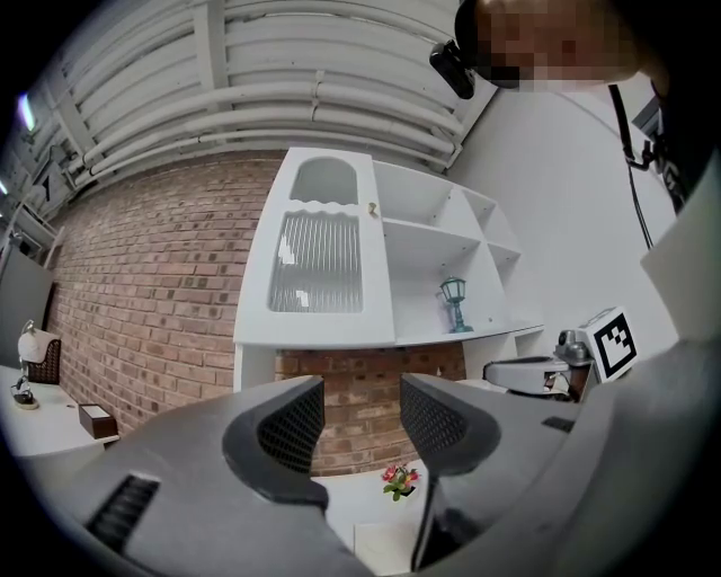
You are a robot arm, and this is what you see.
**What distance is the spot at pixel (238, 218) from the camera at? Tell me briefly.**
Looks like 692 millimetres.

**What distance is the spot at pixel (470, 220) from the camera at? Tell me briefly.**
Looks like 576 millimetres.

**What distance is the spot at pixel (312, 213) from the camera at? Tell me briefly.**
Looks like 389 millimetres.

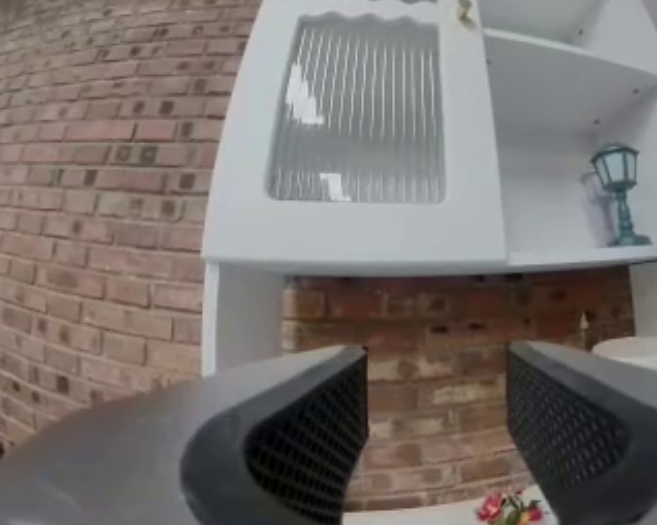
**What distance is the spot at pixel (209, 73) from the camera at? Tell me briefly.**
Looks like 699 millimetres.

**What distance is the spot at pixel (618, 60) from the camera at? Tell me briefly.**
Looks like 278 millimetres.

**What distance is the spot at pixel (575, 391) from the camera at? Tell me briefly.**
Looks like 66 millimetres.

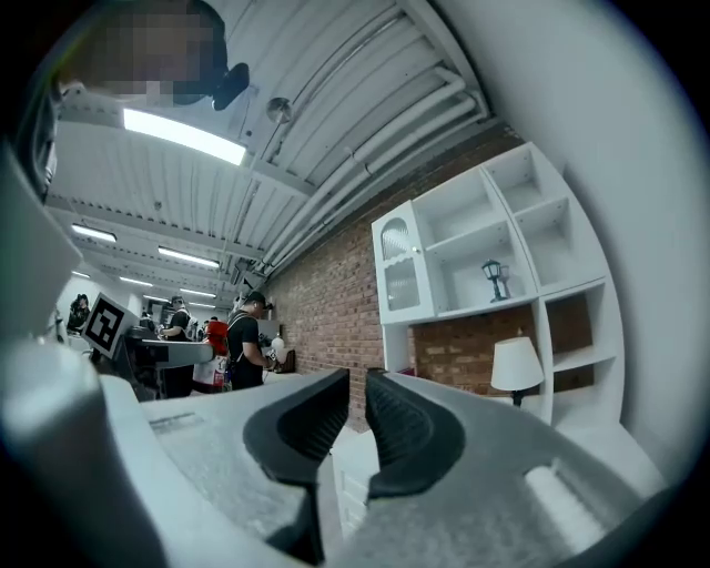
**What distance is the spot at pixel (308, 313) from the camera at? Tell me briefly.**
Looks like 2080 millimetres.

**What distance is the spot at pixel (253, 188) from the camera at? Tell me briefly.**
Looks like 1747 millimetres.

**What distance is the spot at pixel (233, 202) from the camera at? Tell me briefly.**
Looks like 1898 millimetres.

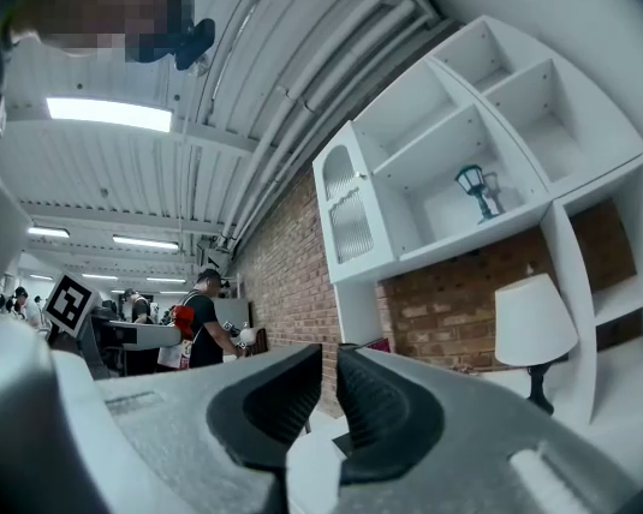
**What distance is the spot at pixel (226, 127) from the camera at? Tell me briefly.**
Looks like 1484 millimetres.

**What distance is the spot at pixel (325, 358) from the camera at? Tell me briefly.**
Looks like 1207 millimetres.

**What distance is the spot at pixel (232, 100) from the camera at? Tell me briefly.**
Looks like 1225 millimetres.

